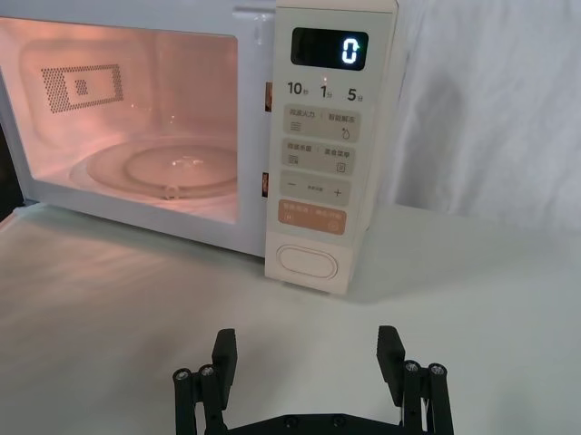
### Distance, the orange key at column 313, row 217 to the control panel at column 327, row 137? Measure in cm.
Approx. 6.9 cm.

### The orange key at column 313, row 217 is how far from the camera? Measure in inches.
Approx. 11.9 in.

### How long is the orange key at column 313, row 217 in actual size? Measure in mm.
Approx. 58 mm.

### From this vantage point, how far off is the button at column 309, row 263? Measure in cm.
Approx. 32.3 cm.

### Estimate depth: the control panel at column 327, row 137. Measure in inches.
Approx. 10.6 in.

